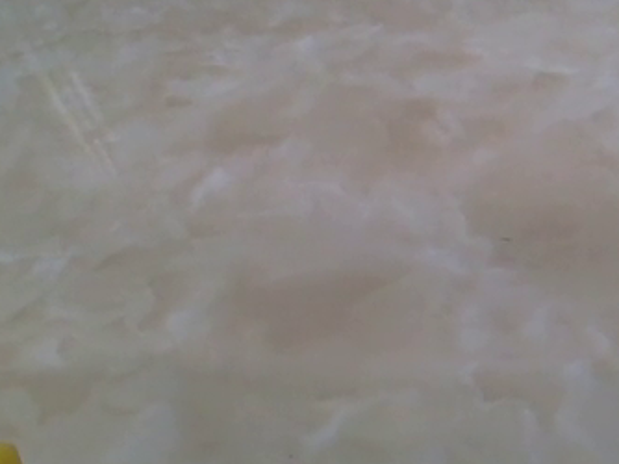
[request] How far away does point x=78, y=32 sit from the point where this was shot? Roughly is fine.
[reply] 35 centimetres.
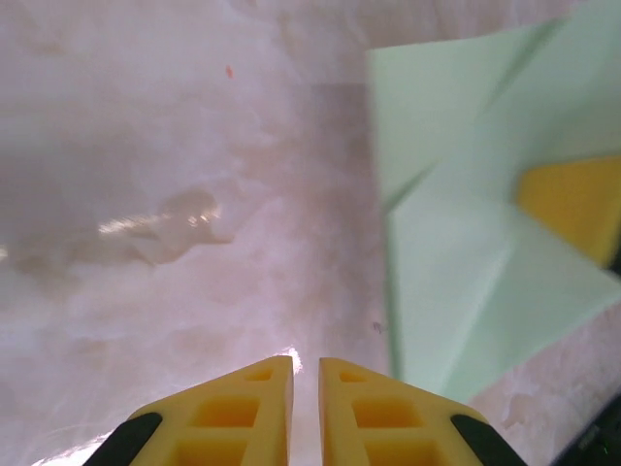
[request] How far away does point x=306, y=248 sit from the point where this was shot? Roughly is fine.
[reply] 19 centimetres.
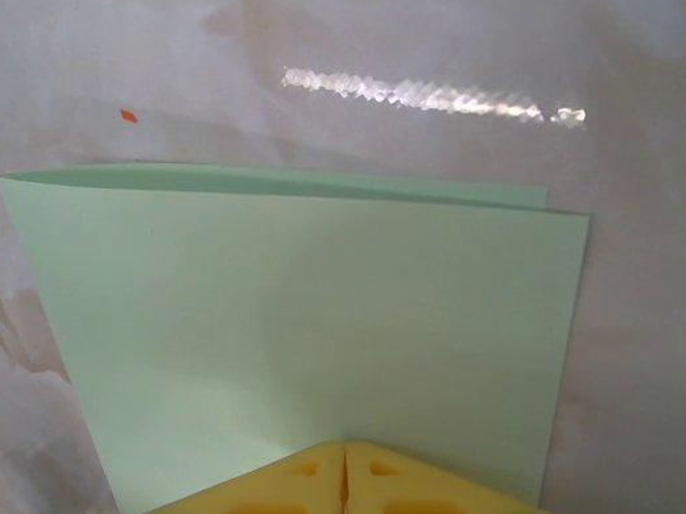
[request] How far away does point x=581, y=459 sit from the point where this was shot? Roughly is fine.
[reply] 7 centimetres.
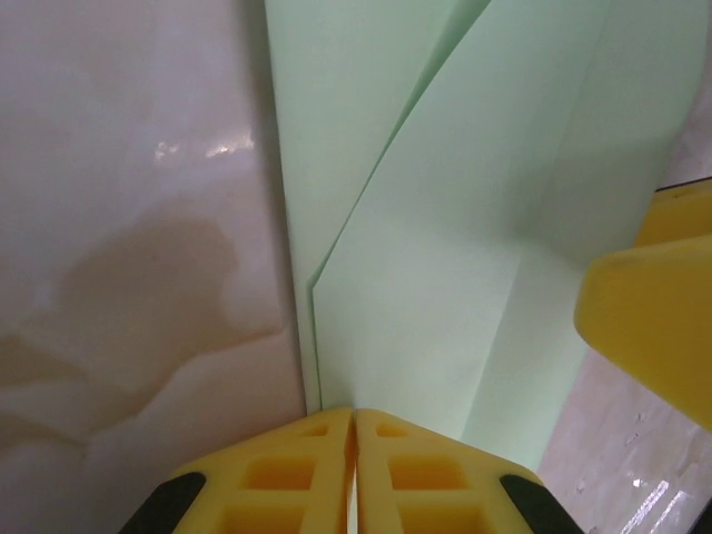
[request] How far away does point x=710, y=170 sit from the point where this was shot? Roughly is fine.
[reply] 17 centimetres.
